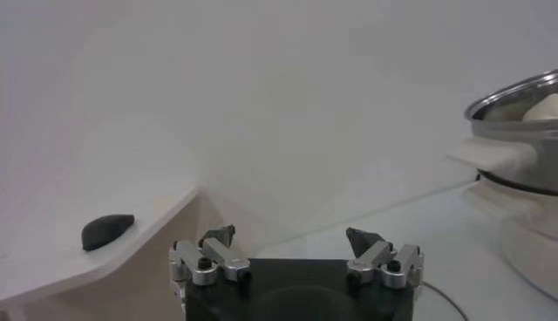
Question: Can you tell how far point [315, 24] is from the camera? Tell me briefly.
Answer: Somewhere near 57.7 centimetres.

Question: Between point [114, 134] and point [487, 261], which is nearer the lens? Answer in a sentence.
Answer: Point [487, 261] is closer.

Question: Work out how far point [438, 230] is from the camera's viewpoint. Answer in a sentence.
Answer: I'd estimate 52.1 centimetres.

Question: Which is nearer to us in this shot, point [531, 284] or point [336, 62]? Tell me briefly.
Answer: Point [531, 284], I think.

